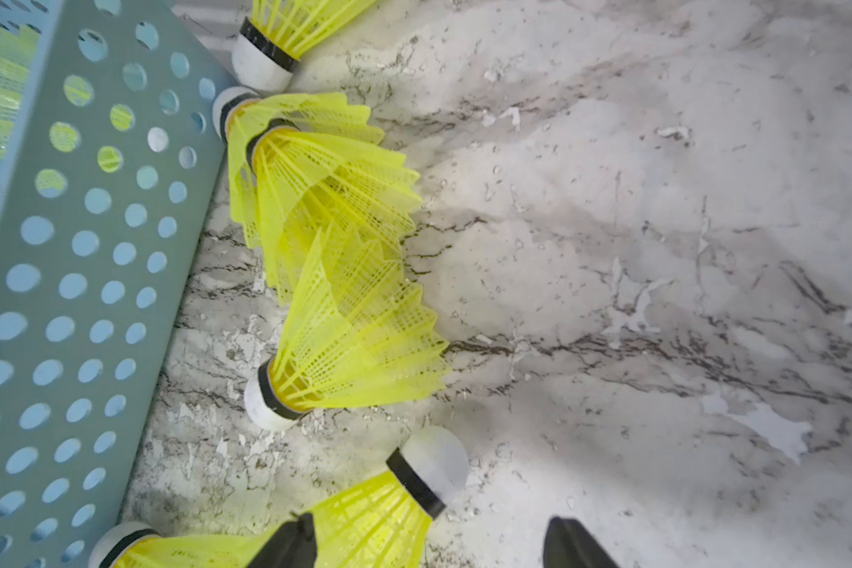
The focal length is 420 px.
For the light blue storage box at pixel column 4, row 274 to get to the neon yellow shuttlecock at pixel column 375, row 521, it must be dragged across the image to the right.
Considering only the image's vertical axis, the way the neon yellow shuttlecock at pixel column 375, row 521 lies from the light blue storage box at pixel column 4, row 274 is down.
